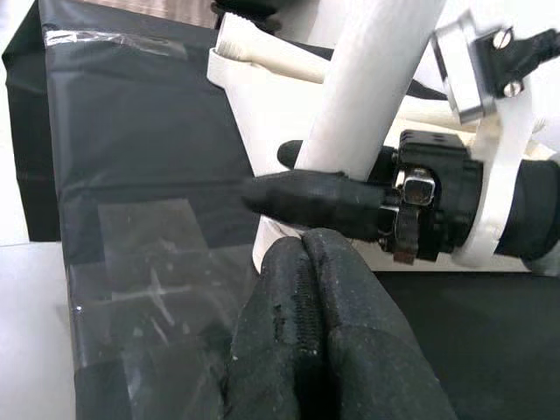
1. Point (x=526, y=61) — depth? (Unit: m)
0.116 m
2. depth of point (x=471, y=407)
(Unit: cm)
16.5 cm
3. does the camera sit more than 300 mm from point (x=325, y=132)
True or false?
False
